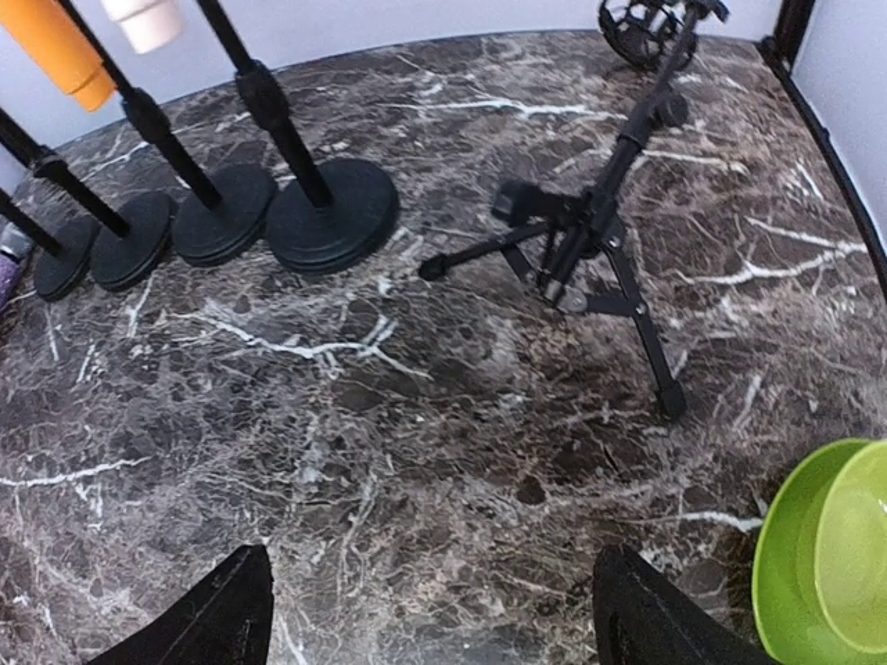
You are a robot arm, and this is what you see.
Only counting the approach direction, the orange microphone at (x=88, y=89) is forward of the fingertip plane by 19 cm.
The orange microphone at (x=88, y=89) lies to the gripper's left.
Along the tool axis, the short stand at (x=334, y=215) sits beyond the tool tip by 29 cm.
Along its own axes, the gripper should go toward the short stand at (x=334, y=215) by 7 cm left and 2 cm up.
